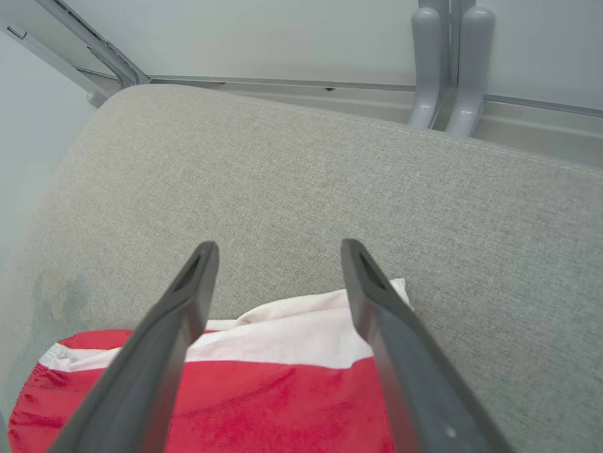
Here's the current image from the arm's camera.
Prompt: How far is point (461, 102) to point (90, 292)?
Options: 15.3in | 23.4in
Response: 23.4in

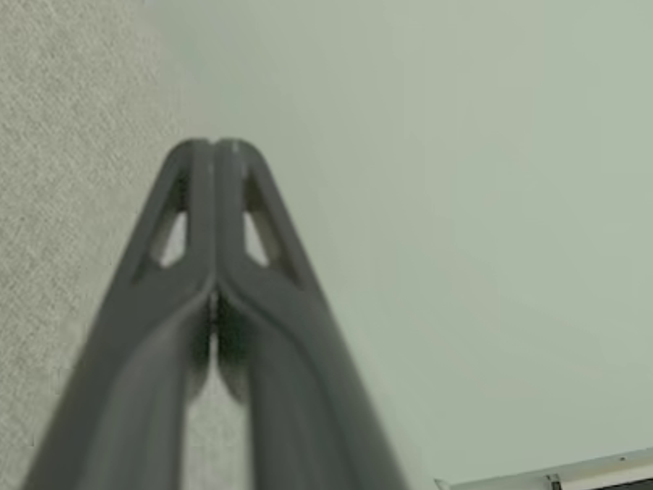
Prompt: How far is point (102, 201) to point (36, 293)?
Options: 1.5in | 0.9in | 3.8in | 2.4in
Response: 2.4in

